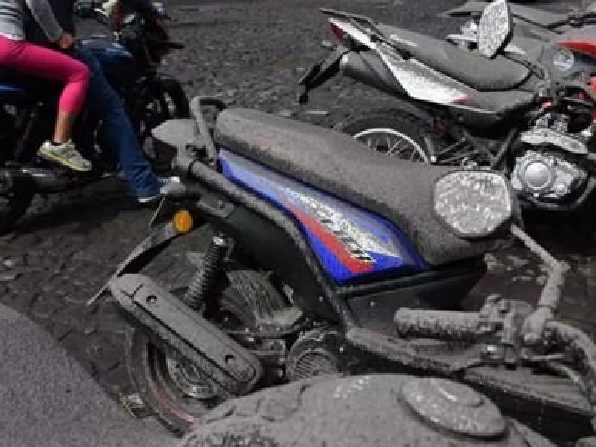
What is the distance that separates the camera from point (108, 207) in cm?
508

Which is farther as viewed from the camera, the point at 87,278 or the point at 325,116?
the point at 325,116

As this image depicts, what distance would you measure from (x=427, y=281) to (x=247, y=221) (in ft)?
1.93

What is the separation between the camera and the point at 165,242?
115 inches

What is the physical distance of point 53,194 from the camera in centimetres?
501

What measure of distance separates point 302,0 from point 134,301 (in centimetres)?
1477

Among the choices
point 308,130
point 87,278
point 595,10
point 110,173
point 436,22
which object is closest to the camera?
point 308,130

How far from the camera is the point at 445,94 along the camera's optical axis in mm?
4675

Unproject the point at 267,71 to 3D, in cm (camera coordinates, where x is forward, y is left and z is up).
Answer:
(891, 33, 162)

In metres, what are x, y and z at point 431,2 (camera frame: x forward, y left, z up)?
(18.22, -2.96, 4.87)

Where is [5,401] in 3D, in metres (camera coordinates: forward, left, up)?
(1.53, 0.51, -0.31)

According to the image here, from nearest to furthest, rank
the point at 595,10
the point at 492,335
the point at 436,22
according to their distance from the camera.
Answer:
the point at 492,335 → the point at 595,10 → the point at 436,22

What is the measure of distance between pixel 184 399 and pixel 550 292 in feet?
5.45

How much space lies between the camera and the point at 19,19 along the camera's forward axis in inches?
171

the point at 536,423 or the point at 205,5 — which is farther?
the point at 205,5

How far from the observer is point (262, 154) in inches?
104

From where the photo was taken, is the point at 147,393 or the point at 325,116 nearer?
the point at 147,393

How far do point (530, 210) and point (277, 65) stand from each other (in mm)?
5102

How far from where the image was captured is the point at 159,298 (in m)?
2.65

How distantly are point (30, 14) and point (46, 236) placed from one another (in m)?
1.18

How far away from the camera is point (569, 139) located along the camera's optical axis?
4268 millimetres

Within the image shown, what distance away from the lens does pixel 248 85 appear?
8.14 m

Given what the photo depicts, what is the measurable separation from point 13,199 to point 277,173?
2465mm
